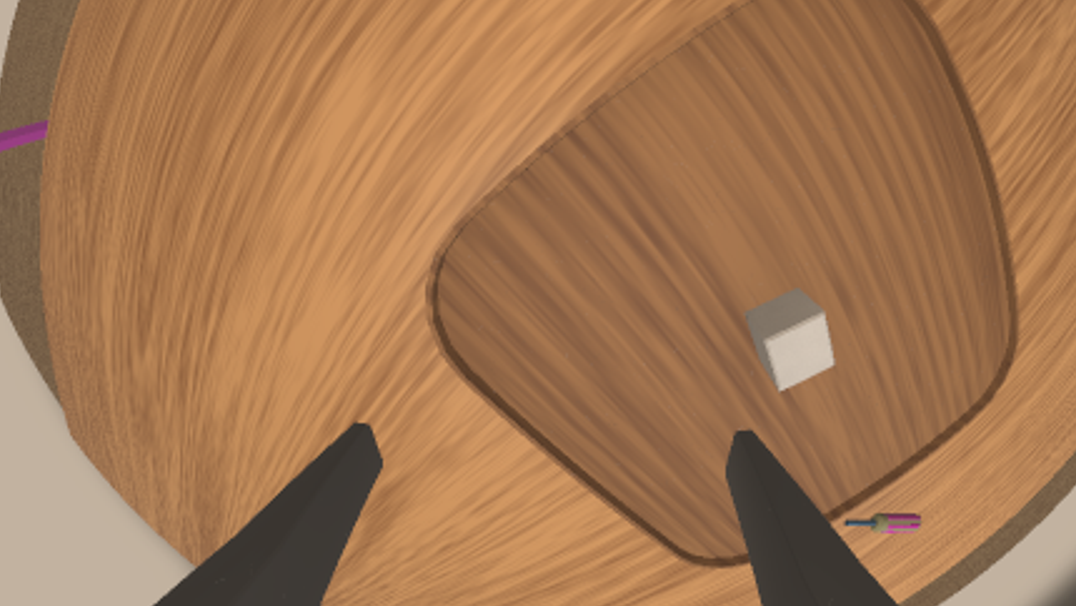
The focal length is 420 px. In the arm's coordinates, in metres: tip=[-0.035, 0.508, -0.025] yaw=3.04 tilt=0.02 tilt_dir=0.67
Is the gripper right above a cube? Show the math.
Cube: pixel (791, 339)
Where the gripper would land: (564, 335)
Gap right in the picture ≈ 0.089 m
Gap up in the picture ≈ 0.013 m
Picture right, in the arm's axes = (cos(yaw), sin(yaw)) = (cos(3.04), sin(3.04)) = (-0.995, 0.101)
Picture up, in the arm's axes = (-sin(yaw), cos(yaw)) = (-0.101, -0.995)
Move = gap right × picture right + gap up × picture up = 0.089 × (-0.995, 0.101) + 0.013 × (-0.101, -0.995) = (-0.090, -0.004) m
New position = tip + move = (-0.035, 0.508) + (-0.090, -0.004) = (-0.125, 0.504) m
Distance to move = √((-0.090)² + (-0.004)²) = 0.090 m
Lined up (within 0.02 m)? 0.090 ≥ 0.02, so no
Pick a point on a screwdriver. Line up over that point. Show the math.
Screwdriver: pixel (889, 522)
Where the gripper would land: (564, 335)
Gap right in the picture ≈ 0.235 m
Gap up in the picture ≈ -0.149 m
Picture right, in the arm's axes = (cos(yaw), sin(yaw)) = (cos(3.04), sin(3.04)) = (-0.995, 0.101)
Picture up, in the arm's axes = (-sin(yaw), cos(yaw)) = (-0.101, -0.995)
Move = gap right × picture right + gap up × picture up = 0.235 × (-0.995, 0.101) + (-0.149) × (-0.101, -0.995) = (-0.219, 0.172) m
New position = tip + move = (-0.035, 0.508) + (-0.219, 0.172) = (-0.254, 0.680) m
Distance to move = √((-0.219)² + 0.172²) = 0.278 m
Lined up already (within 0.02 m)? 0.278 ≥ 0.02, so no
